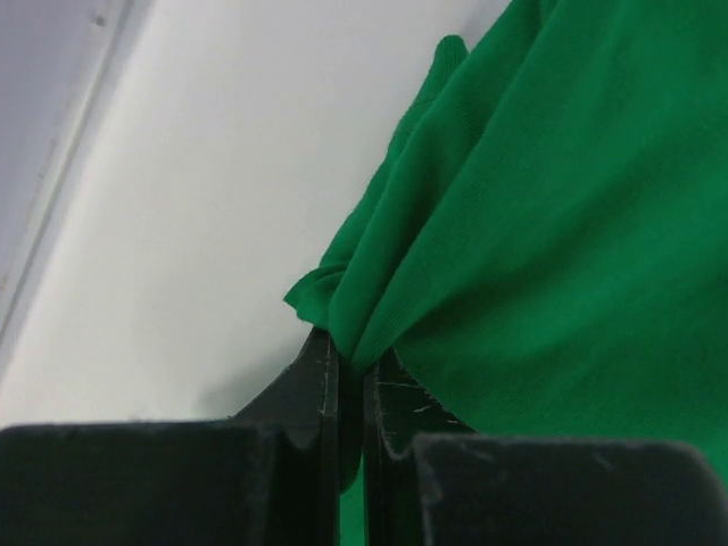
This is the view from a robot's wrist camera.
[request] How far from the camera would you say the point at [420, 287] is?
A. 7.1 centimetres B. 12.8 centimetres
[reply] B
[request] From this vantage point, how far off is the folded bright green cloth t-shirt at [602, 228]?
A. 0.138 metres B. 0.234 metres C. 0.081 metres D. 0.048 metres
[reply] A
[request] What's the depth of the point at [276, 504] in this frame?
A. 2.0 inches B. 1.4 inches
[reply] B
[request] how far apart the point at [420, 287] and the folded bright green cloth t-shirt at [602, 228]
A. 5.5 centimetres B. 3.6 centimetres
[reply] A
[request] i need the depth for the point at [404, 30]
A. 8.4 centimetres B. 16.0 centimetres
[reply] B
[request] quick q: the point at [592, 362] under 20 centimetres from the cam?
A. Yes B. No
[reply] A
